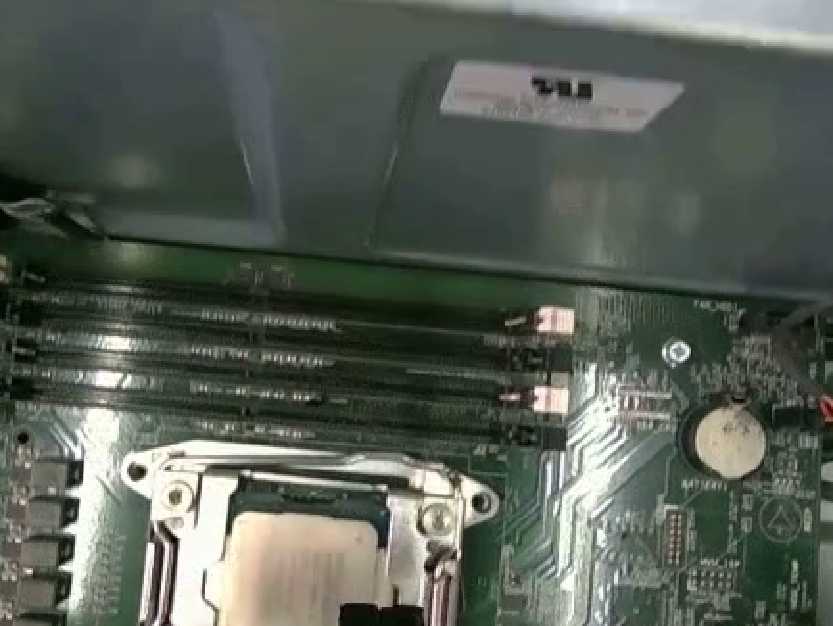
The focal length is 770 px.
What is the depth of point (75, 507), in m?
0.20
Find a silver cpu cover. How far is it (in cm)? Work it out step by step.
Location: (269, 538)
Edges: (144, 574), (458, 596)
Size in pixels = √((458 - 144)² + (596 - 574)²) = 315 px
Actual size ≈ 8.3 cm
Depth = focal length · actual size / size in pixels = 770 · 8.3 / 315 = 20.3 cm
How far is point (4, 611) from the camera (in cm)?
20.2
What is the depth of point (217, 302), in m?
0.21
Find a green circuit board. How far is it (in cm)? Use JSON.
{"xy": [624, 567], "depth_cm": 20.8}
